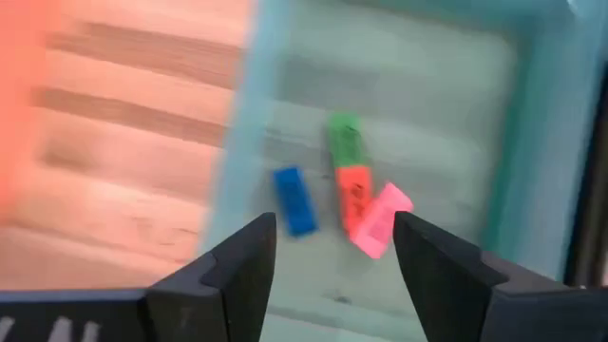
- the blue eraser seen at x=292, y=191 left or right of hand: Left
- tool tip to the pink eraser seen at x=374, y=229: 0.112 m
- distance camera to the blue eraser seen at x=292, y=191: 0.216 m
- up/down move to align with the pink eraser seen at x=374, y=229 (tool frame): 0.057 m down
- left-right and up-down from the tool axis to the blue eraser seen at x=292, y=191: 0.024 m left, 0.033 m down
